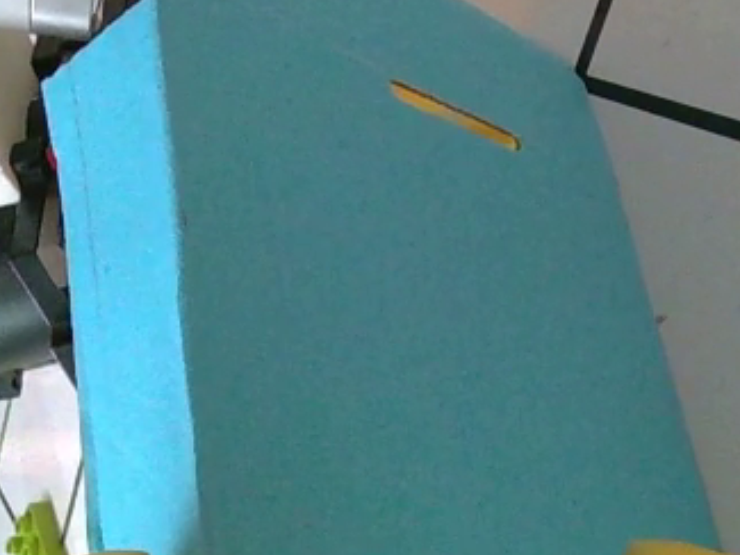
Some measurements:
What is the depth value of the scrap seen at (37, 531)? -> 432 millimeters.
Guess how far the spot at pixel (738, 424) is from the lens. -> 182 millimeters.
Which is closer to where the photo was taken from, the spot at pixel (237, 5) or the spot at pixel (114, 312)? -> The spot at pixel (114, 312).
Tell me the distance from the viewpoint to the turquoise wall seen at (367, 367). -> 118 millimeters.
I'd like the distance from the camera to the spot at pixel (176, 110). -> 116 millimeters.
